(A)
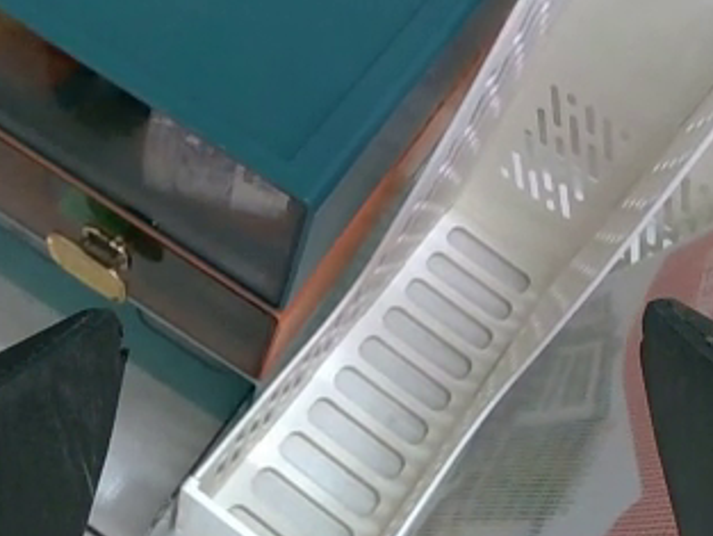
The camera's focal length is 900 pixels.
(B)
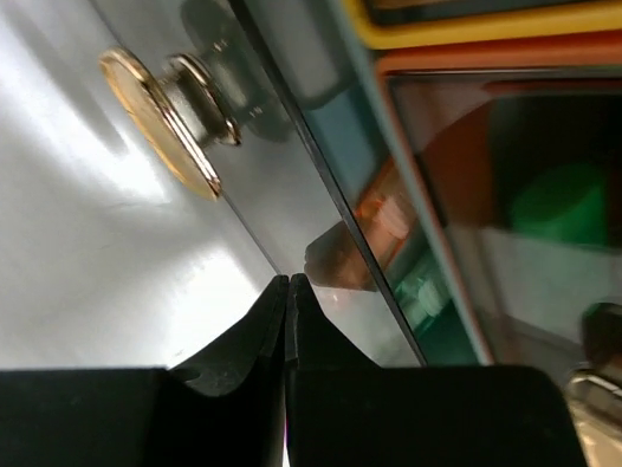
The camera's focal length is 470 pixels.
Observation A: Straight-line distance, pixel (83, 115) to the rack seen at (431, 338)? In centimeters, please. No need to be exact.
I get 26 centimetres.
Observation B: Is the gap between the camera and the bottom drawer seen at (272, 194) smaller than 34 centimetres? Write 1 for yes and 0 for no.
1
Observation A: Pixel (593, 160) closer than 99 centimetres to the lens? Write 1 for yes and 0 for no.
1
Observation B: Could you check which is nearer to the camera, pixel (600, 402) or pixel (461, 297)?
Pixel (600, 402) is nearer.
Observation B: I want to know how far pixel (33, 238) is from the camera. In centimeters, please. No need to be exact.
About 13 centimetres from the camera.
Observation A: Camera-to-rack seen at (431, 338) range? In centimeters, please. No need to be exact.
Close to 51 centimetres.
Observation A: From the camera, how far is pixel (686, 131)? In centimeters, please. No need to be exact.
I'd estimate 38 centimetres.
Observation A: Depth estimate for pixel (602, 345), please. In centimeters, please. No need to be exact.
Somewhere near 44 centimetres.
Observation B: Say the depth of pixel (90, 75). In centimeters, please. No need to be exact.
I'd estimate 13 centimetres.
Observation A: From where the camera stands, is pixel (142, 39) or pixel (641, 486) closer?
Pixel (142, 39) is closer.
